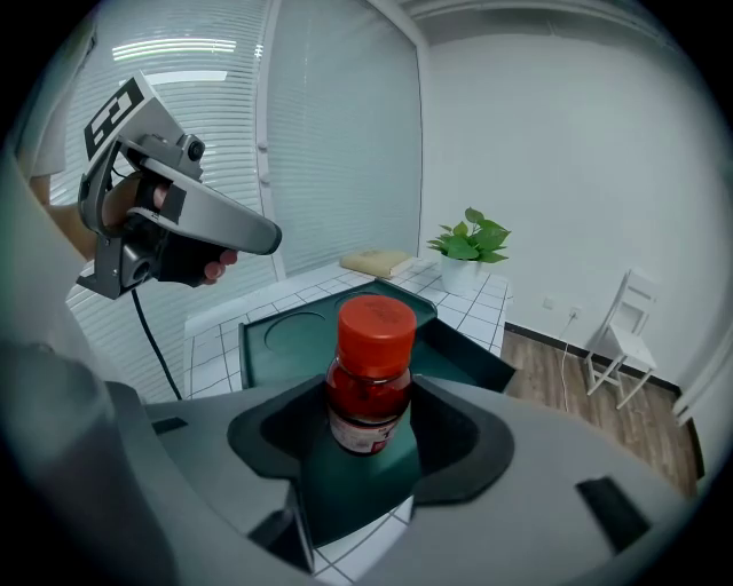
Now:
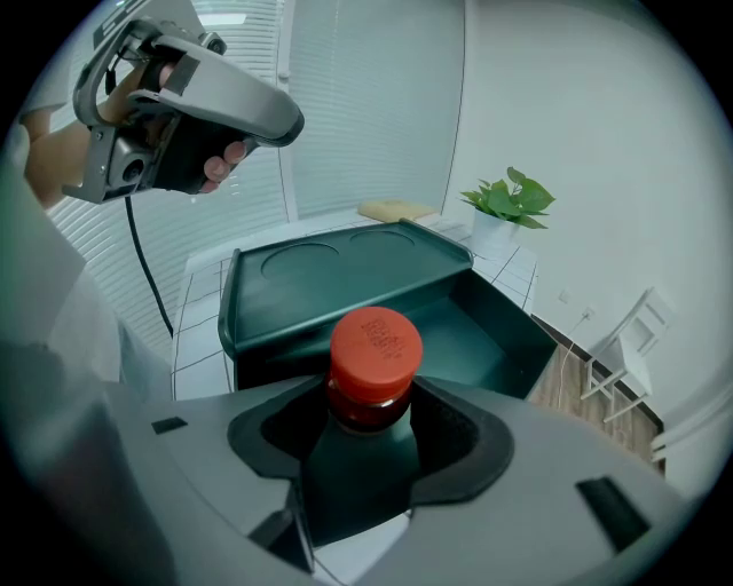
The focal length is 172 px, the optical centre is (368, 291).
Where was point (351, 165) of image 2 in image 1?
[329, 222]
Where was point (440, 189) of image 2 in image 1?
[413, 229]
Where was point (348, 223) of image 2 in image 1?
[332, 279]
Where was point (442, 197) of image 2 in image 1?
[416, 235]
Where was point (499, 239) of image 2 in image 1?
[466, 277]
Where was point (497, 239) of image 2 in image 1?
[464, 277]
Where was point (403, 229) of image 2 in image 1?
[378, 287]
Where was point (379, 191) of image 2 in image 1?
[357, 241]
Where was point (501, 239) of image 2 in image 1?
[467, 277]
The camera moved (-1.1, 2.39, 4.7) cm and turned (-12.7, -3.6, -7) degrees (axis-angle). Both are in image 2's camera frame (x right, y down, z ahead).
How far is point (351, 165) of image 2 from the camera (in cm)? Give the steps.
Match in image 1: (329, 222)
Lens distortion: too large to triangulate
Depth by eye ≈ 54.7 cm
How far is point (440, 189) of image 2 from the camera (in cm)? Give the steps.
Match in image 1: (413, 229)
Lens distortion: too large to triangulate
Depth by eye ≈ 103.4 cm
